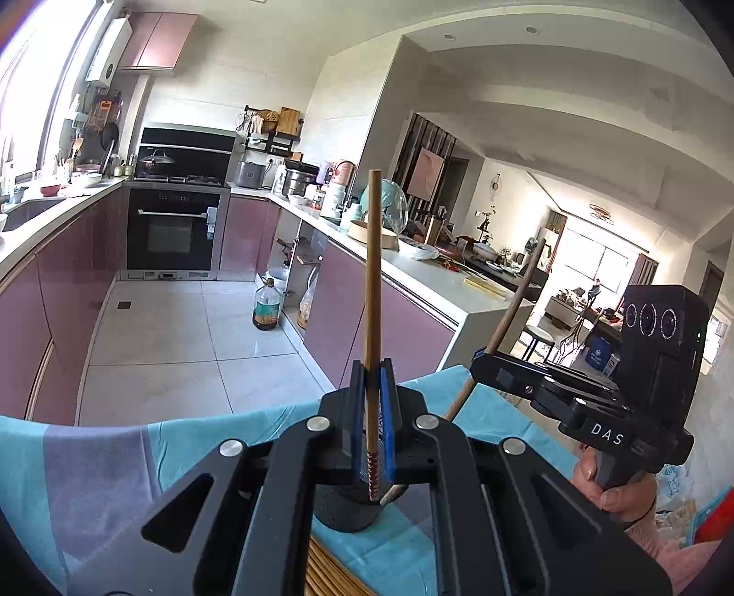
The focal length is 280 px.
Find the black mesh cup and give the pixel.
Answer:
(348,509)

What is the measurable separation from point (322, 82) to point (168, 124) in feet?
4.83

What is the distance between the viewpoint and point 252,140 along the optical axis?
2158 millimetres

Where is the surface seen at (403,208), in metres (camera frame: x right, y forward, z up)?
(0.218, 1.709, 0.550)

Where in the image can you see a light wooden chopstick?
[373, 275]

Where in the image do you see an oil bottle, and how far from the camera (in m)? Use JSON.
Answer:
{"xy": [266, 306], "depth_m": 1.702}

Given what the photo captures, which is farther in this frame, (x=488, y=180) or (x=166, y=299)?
(x=488, y=180)

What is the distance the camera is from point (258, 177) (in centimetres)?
202.1

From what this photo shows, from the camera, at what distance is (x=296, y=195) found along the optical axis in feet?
5.75

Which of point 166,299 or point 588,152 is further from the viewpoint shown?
point 588,152

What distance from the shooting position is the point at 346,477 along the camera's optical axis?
6.5cm

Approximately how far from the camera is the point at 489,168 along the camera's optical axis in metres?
4.21

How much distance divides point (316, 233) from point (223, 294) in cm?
100.2

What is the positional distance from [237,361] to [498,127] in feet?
12.35

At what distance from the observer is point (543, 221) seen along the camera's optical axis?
567.5cm

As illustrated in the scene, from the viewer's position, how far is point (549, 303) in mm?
4153

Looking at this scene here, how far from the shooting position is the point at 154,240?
1.66 m

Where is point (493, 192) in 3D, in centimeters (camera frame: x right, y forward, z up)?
(224.0, 451.0, 188.0)

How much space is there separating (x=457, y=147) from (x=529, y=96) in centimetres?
227.7

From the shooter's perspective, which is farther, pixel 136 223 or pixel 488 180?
pixel 488 180
